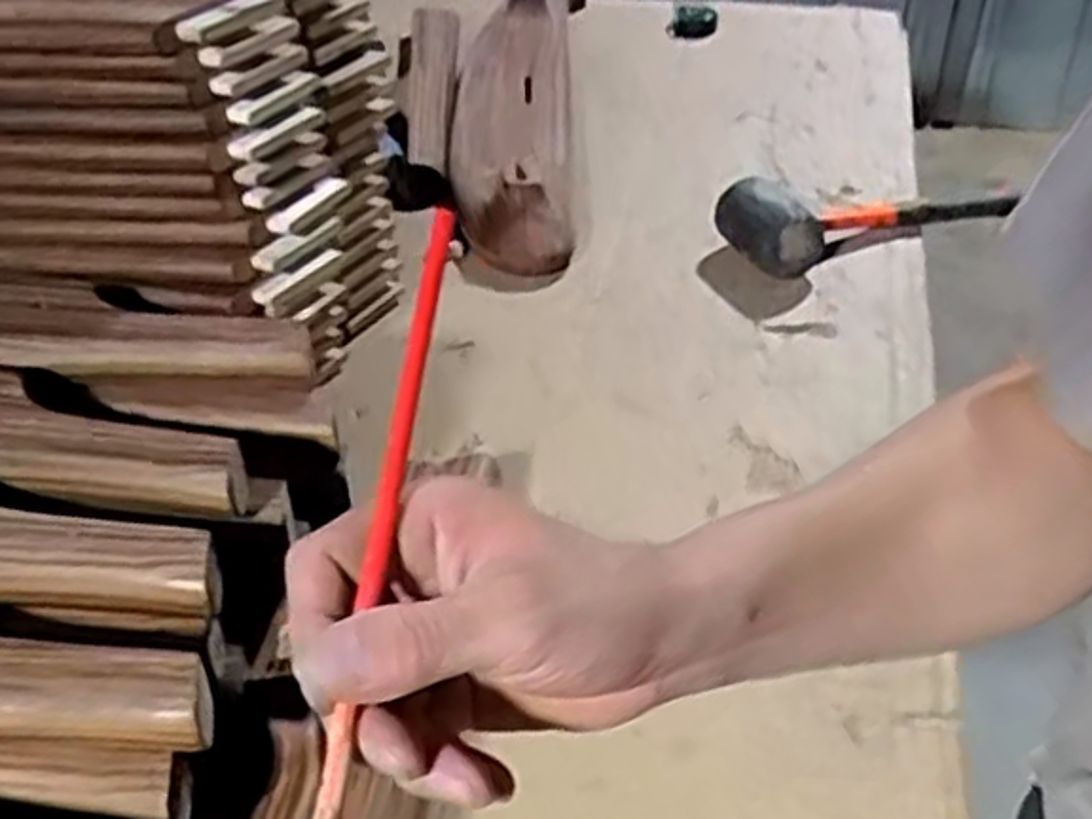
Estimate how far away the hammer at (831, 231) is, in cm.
114.6
